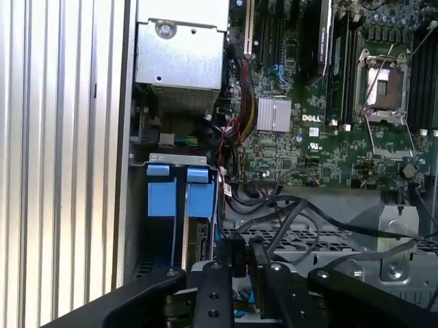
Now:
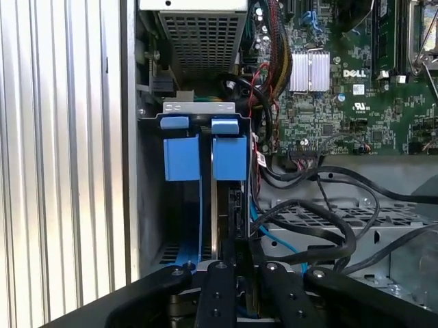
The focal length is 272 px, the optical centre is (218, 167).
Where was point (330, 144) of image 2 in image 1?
[287, 176]
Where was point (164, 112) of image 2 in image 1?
[150, 161]
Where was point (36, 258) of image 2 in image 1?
[15, 266]
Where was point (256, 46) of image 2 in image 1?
[231, 90]
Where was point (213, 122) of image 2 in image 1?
[189, 171]
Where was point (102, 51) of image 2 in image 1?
[92, 79]
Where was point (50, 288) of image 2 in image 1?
[27, 293]
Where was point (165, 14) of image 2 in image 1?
[156, 86]
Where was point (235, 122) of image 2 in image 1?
[206, 172]
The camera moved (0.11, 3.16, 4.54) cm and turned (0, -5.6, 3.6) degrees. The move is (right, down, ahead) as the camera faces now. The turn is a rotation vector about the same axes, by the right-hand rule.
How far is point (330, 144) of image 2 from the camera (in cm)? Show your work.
Match in image 1: (287, 176)
Lens distortion: small
Corrected for the turn = (287, 176) rotated by (0, 5.6, -3.6) degrees = (317, 171)
Disparity in y = 171 − 144 = 27 px
Pixels from centre = 171 − 167 = 4 px
Depth = (focal length × move down − pixels from centre × move ahead) ÷ disparity = (272 × 3.16 − 4 × 4.54) ÷ 27 = (859.52 − 18.16) ÷ 27 = 841.36 ÷ 27 = 31.2 cm
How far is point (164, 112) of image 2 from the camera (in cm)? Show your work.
Match in image 1: (150, 161)
Lens distortion: small
Corrected for the turn = (150, 161) rotated by (0, 5.6, -3.6) degrees = (177, 164)
Disparity in y = 164 − 112 = 52 px
Pixels from centre = 164 − 167 = -3 px
Depth = (focal length × move down − pixels from centre × move ahead) ÷ disparity = (272 × 3.16 − (-3) × 4.54) ÷ 52 = (859.52 − (-13.62)) ÷ 52 = 873.14 ÷ 52 = 16.8 cm
